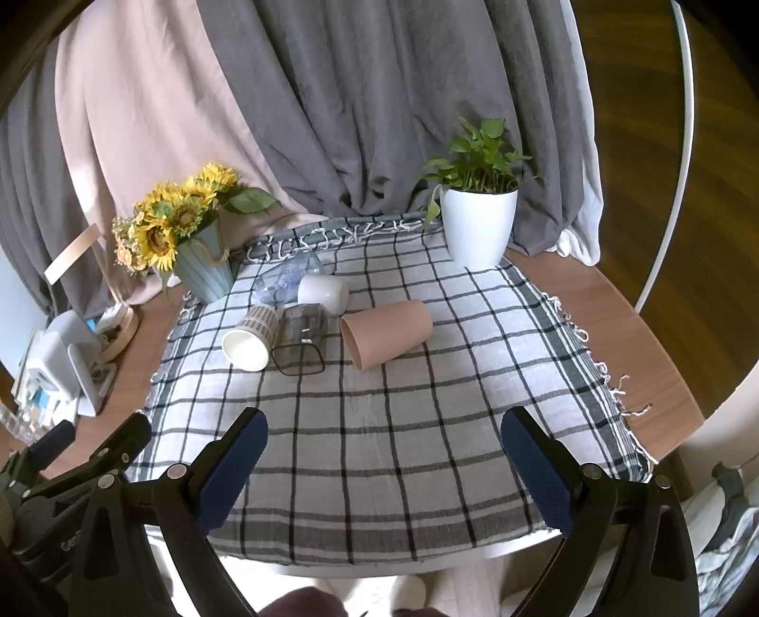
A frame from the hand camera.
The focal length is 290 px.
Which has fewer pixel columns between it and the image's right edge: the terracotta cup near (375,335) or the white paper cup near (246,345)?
The terracotta cup.

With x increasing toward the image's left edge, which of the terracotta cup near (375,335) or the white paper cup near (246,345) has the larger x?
The white paper cup.

